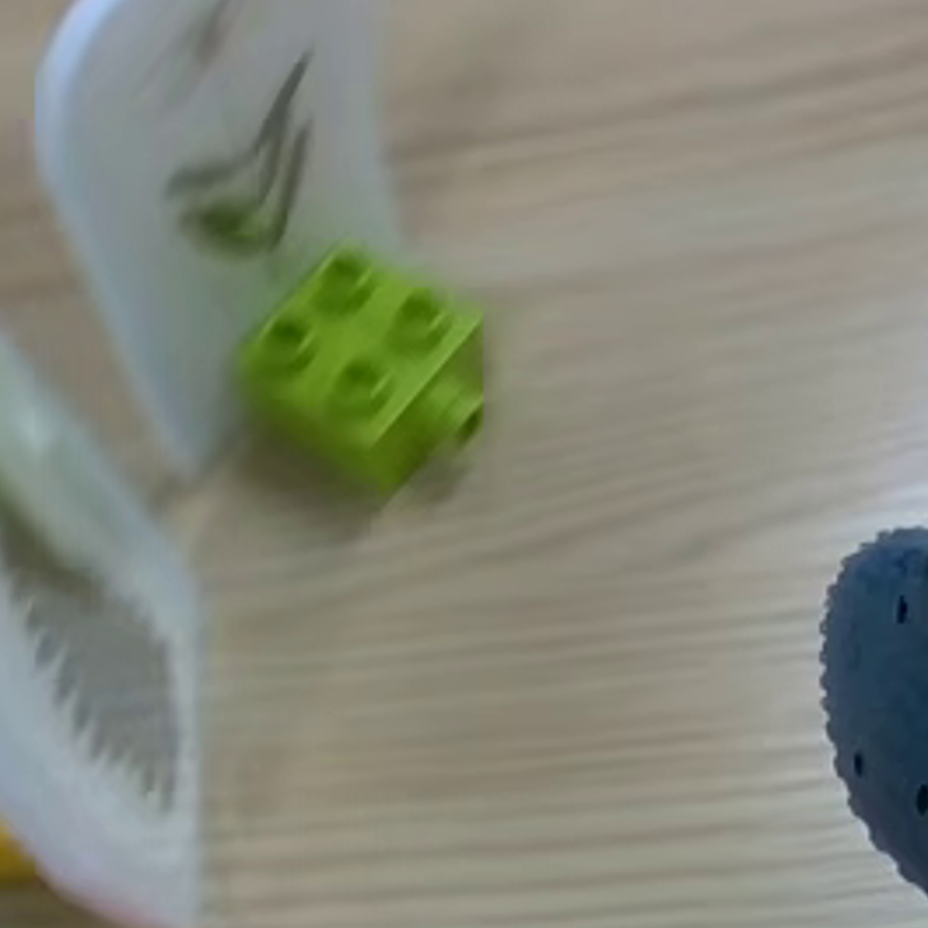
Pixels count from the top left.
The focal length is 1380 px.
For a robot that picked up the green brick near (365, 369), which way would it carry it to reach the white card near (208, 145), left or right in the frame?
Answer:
left
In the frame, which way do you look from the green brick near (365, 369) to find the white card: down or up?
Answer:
up
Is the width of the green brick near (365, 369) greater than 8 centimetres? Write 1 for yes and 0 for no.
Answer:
0
